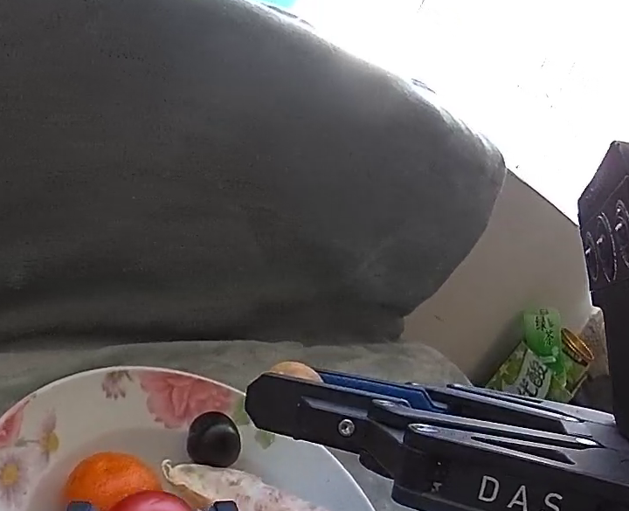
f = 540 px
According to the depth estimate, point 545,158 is 2038 millimetres from the camera.
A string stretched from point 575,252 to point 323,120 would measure 621 millimetres.
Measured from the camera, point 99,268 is 266 millimetres away.
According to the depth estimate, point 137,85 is 225 millimetres from the camera.
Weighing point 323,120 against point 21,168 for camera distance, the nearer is point 21,168.
